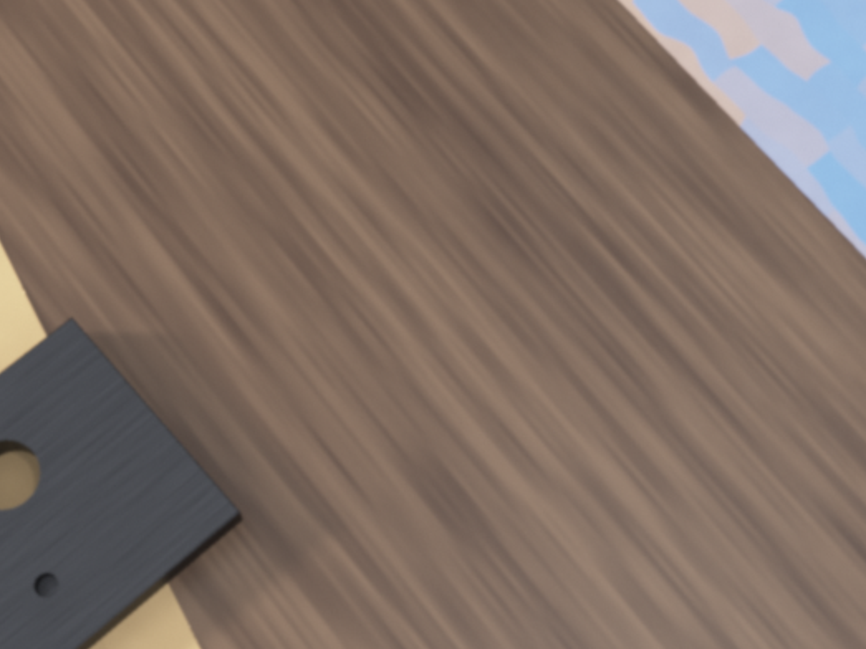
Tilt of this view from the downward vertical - 21°
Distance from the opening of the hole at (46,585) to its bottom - 0.5 cm
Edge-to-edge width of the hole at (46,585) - 0.6 cm
